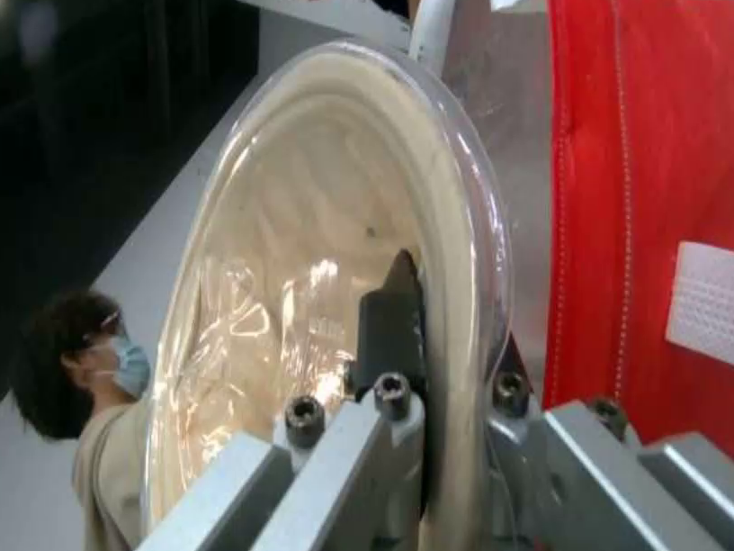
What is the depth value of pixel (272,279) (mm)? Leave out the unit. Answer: 194
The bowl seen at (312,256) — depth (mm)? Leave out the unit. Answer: 185
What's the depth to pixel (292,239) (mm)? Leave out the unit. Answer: 187
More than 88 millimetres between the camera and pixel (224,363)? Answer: yes
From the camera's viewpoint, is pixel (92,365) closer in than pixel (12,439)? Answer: yes
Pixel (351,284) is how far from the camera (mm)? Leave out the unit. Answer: 174
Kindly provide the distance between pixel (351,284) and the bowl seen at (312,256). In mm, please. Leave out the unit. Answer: 22
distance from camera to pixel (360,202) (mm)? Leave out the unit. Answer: 162
